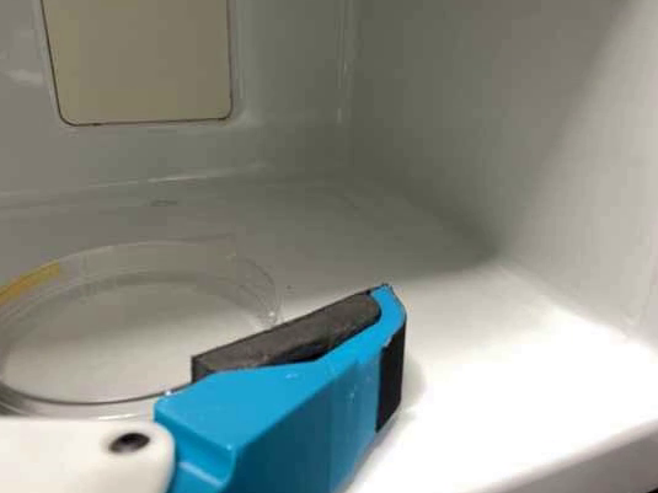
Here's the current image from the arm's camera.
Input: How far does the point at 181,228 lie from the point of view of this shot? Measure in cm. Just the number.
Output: 29.3
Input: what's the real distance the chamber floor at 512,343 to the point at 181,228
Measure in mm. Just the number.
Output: 175
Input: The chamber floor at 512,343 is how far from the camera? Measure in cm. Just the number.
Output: 20.8
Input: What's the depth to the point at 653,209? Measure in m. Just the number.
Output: 0.191
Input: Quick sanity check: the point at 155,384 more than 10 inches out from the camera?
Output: nope
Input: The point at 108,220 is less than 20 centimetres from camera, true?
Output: nope
